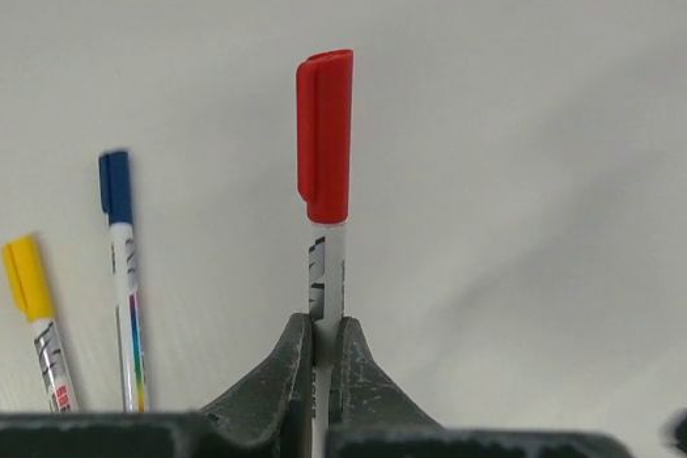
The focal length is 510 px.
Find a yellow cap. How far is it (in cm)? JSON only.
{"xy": [22, 262], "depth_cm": 22.9}
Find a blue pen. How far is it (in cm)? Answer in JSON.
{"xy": [115, 193], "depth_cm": 24.8}
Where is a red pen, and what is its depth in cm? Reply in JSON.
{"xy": [325, 75], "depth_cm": 11.6}
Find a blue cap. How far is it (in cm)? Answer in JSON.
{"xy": [113, 164], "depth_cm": 25.1}
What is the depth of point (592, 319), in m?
0.29
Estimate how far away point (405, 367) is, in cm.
26.1
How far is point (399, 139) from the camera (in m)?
0.30
